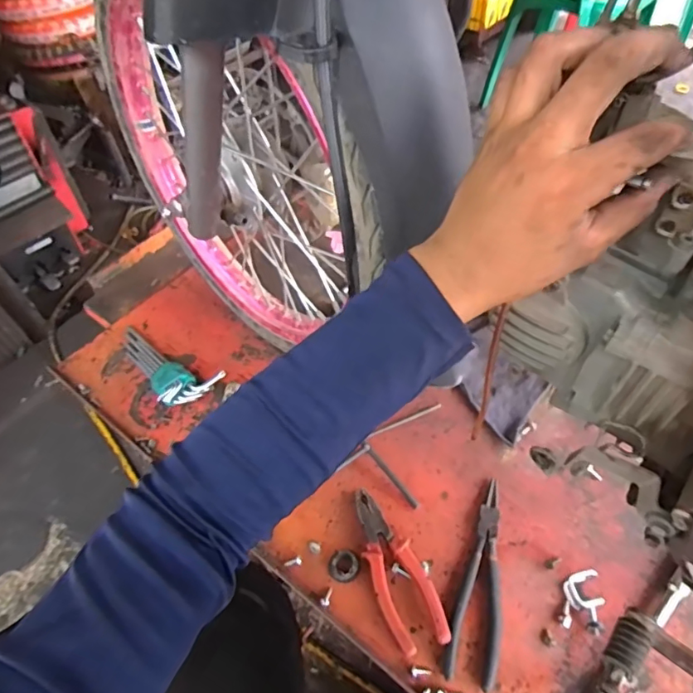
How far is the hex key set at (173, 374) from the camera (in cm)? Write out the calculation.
Opposite edges: (125, 331), (224, 378)
True span across the line of sight ≈ 16.2 cm
Span in pixels = √((224 − 125)² + (378 − 331)²) = 110 px
Focal length ≈ 520 px
Distance = focal length × true span ÷ span in pixels = 520 × 16.2 ÷ 110 = 76.6 cm
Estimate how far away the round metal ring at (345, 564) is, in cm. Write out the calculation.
Opposite edges: (344, 549), (344, 583)
True span across the line of sight ≈ 3.8 cm
Span in pixels = 583 − 549 = 34 px
Distance = focal length × true span ÷ span in pixels = 520 × 3.8 ÷ 34 = 58.1 cm
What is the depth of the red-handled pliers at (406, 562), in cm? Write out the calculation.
Opposite edges: (354, 504), (415, 648)
True span across the line of sight ≈ 17.2 cm
Span in pixels = √((415 − 354)² + (648 − 504)²) = 156 px
Distance = focal length × true span ÷ span in pixels = 520 × 17.2 ÷ 156 = 57.3 cm
